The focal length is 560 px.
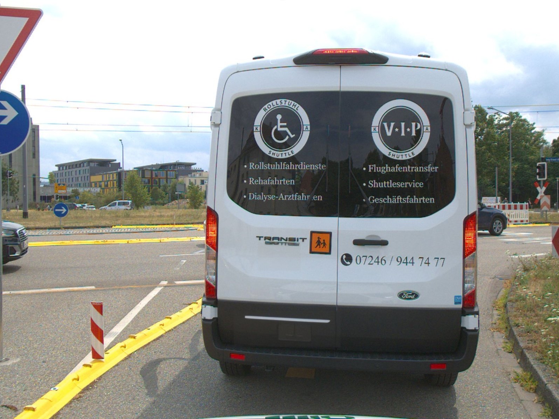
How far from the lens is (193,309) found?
7.43 meters

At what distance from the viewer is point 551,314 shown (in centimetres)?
637

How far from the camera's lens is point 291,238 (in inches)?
151

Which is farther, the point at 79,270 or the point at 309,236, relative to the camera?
the point at 79,270

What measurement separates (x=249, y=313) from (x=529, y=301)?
429 centimetres

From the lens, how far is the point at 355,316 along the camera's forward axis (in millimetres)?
3780

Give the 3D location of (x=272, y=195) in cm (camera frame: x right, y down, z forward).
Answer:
(-5, -9, 390)

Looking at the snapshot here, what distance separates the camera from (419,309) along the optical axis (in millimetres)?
3725

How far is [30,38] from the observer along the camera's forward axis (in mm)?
5314

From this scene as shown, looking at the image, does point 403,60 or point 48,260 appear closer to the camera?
point 403,60

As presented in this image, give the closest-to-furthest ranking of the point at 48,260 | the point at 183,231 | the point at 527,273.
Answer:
the point at 527,273 → the point at 48,260 → the point at 183,231

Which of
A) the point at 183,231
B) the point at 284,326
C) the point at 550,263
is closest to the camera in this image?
the point at 284,326

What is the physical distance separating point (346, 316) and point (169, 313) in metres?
4.16

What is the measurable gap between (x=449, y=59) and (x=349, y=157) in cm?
96

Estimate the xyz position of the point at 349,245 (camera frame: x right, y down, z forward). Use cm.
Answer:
(48, 23, 382)

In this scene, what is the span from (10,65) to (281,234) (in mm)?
3223

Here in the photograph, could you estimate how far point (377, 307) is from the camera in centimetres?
376

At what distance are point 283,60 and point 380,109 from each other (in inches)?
30.0

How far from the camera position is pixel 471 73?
12.8 feet

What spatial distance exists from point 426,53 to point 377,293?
1.62 m

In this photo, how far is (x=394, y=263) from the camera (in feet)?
12.5

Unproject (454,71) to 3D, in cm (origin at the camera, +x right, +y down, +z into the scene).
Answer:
(121, -91, 389)

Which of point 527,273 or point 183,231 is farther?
point 183,231
